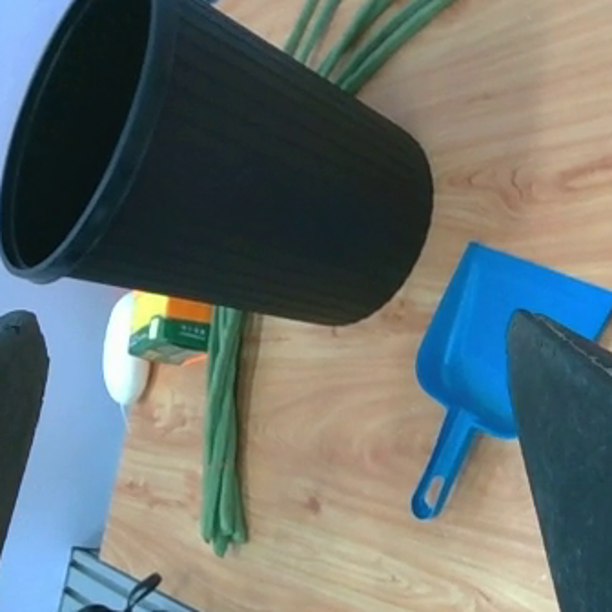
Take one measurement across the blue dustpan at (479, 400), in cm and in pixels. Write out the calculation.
Real size: about 18.8 cm
Edges: (420, 518), (545, 269)
Size in the image = sqrt((545 - 420)^2 + (518 - 269)^2) = 279 px
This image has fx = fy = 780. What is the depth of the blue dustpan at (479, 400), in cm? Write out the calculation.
Depth = focal length * real size / size in the image = 780 * 18.8 / 279 = 52.6 cm
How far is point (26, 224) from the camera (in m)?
0.596
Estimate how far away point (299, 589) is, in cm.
61.5
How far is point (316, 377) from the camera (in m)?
0.672
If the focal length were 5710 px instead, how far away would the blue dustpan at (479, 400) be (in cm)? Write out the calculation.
Depth = focal length * real size / size in the image = 5710 * 18.8 / 279 = 384.8 cm
